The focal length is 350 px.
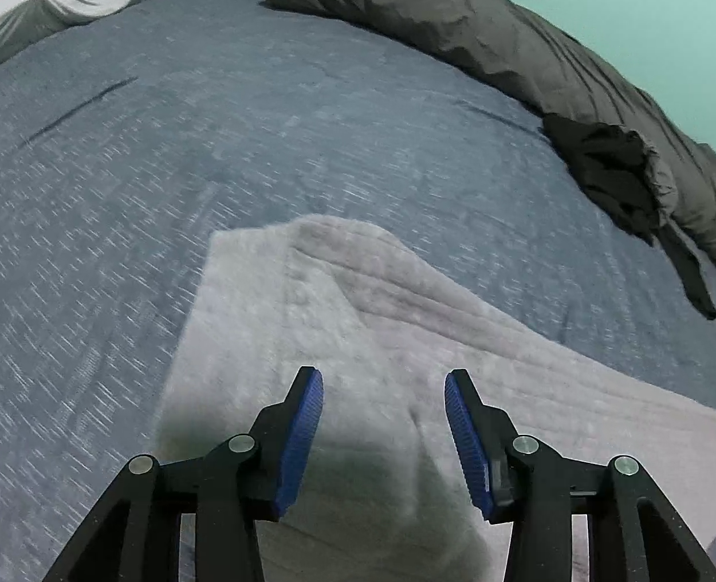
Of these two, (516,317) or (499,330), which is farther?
(516,317)

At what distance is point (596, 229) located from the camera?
40.7 centimetres

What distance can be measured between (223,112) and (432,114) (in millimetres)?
263

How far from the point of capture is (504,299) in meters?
0.269

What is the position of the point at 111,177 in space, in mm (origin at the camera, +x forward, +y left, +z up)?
(217, 192, 85)

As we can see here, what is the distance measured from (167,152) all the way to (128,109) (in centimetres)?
9.6

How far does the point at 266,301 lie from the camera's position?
0.144 m

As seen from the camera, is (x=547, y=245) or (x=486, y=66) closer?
(x=547, y=245)

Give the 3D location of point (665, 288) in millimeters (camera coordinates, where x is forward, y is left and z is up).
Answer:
(411, -490, 1)

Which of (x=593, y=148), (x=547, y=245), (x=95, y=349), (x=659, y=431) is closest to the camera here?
(x=95, y=349)

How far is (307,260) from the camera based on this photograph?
164 millimetres

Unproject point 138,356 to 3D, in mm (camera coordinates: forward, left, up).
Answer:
(162, 118, -35)

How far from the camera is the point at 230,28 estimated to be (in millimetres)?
418

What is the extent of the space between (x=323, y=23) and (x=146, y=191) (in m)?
0.511

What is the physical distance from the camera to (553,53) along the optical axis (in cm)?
51.0

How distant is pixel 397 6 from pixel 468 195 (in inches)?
17.24

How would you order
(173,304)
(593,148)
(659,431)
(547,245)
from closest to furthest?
(173,304) → (659,431) → (547,245) → (593,148)

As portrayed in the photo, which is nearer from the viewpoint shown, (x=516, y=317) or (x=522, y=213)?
(x=516, y=317)

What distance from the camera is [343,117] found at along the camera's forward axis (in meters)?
0.348

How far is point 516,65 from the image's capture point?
1.670 feet

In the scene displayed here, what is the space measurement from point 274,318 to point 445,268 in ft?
0.541

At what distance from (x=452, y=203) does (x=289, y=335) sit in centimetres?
23.5

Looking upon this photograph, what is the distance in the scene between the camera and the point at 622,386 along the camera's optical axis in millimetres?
225
